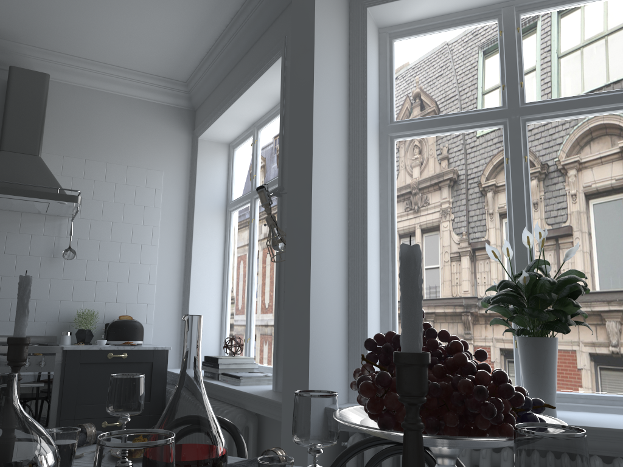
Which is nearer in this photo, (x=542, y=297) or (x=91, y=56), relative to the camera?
(x=542, y=297)

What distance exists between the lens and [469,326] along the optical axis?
2.65 metres

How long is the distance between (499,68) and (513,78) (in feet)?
0.34

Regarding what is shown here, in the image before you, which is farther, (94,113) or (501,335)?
(94,113)

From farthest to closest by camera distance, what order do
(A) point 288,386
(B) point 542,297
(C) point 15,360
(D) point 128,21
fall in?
(D) point 128,21, (A) point 288,386, (B) point 542,297, (C) point 15,360

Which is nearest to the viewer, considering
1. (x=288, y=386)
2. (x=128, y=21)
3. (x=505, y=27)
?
(x=288, y=386)

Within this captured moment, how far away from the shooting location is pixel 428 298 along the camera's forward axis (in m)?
2.75

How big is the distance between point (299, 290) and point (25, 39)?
3.33 meters

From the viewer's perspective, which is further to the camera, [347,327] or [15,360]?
[347,327]

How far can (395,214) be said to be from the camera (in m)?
2.89

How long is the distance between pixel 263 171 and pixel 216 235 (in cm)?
84

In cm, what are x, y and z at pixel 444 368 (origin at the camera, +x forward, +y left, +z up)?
(82, -20, -21)

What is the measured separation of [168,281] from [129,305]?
38 centimetres

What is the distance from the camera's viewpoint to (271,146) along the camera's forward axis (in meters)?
4.27

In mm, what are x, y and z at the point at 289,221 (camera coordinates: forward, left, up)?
(2431, 100, 56)

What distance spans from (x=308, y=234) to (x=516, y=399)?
65.5 inches

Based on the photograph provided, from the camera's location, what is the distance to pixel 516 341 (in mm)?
2520

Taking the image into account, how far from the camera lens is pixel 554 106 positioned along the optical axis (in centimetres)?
263

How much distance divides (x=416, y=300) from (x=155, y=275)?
4.22 m

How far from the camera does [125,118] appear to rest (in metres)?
4.68

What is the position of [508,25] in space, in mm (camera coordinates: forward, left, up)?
(2788, -1020, 1077)

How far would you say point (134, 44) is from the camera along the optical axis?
421 cm

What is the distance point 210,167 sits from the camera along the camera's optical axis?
4.90 meters
